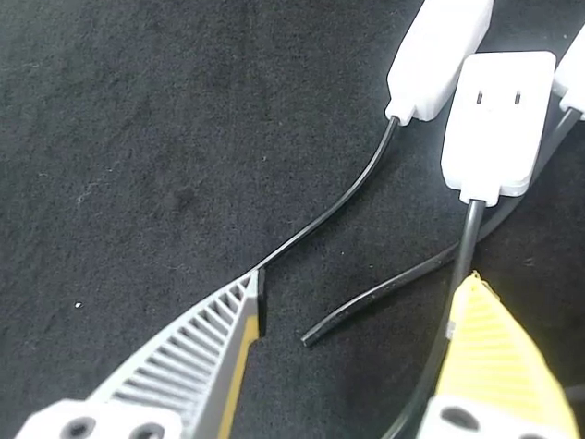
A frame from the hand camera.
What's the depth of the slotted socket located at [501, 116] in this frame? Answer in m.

The depth is 0.146 m.

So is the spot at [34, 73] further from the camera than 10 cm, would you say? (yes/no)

Yes.

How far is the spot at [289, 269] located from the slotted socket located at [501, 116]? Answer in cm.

Best guess: 9.4 cm.

